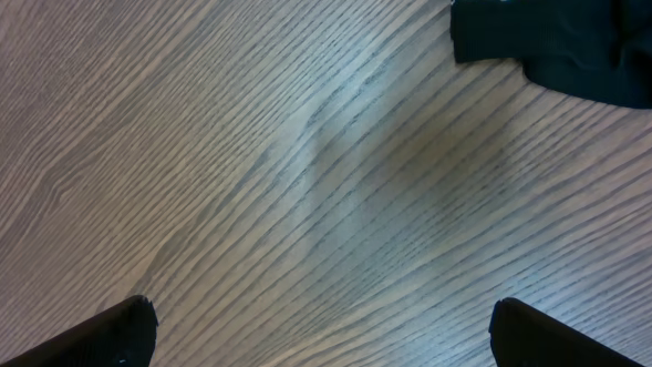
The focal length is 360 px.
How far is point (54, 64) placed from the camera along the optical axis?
0.252 metres

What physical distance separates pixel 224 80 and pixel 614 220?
0.824 feet

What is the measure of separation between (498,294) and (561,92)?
0.127 metres

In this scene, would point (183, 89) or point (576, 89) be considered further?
point (183, 89)

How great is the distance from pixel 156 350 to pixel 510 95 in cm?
32.3

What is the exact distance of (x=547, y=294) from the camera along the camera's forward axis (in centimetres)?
22.5

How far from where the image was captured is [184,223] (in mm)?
262

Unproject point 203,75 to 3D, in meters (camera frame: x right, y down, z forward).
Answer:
(-0.081, -0.070, 0.234)

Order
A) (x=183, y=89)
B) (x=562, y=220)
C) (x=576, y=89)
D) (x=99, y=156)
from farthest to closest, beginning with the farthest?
(x=99, y=156)
(x=183, y=89)
(x=562, y=220)
(x=576, y=89)

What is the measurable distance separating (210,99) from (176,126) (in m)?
0.033

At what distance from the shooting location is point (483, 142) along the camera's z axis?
212 millimetres

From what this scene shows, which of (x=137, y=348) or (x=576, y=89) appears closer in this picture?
(x=137, y=348)

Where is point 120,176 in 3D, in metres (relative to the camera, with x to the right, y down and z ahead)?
(-0.152, -0.005, 0.263)

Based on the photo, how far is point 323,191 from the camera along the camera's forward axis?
0.237 meters

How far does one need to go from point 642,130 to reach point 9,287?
0.480 meters

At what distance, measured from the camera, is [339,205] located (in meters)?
0.237

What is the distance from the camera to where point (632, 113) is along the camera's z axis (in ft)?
0.641

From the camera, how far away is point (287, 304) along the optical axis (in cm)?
26.1

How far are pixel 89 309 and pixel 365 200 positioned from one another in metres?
0.254

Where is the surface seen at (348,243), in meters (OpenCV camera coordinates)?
(0.015, 0.040, 0.242)

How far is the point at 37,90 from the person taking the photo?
259 mm

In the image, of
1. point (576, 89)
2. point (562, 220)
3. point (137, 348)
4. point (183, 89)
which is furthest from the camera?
point (183, 89)
